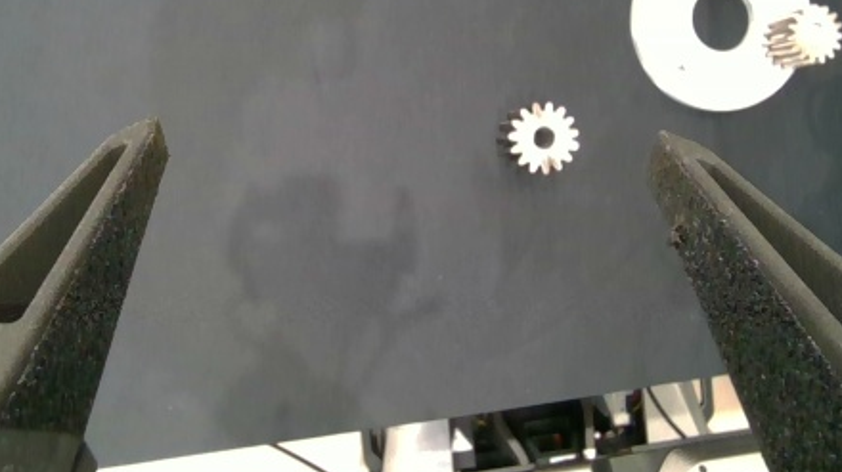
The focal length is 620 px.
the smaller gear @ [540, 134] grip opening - 49 mm
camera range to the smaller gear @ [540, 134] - 445 mm
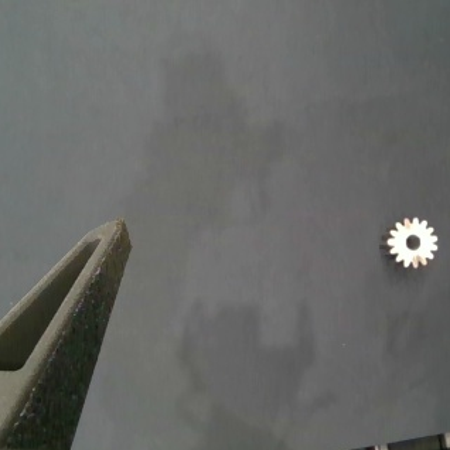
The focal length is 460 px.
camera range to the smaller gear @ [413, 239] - 467 mm
